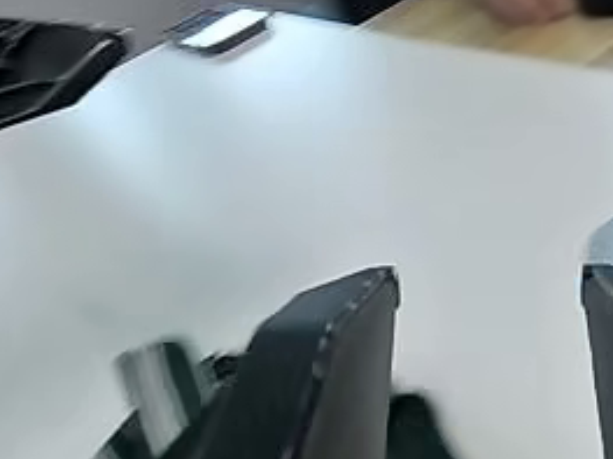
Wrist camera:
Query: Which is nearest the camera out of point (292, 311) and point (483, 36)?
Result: point (292, 311)
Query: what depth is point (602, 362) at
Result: approx. 3.2 inches
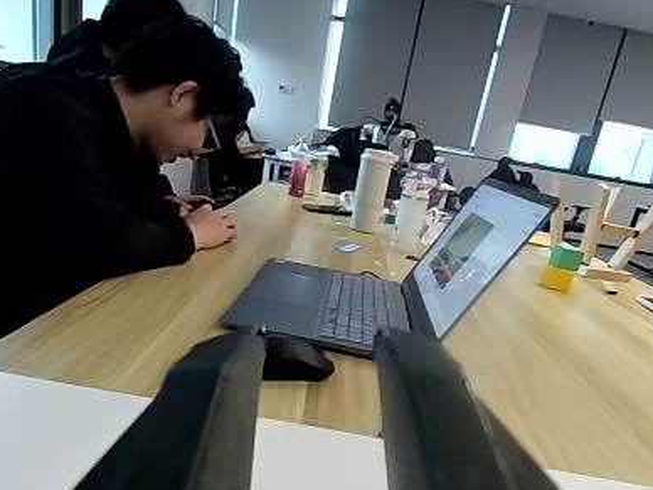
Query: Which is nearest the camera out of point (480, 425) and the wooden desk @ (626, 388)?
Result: point (480, 425)
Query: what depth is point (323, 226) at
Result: approx. 43.2 inches
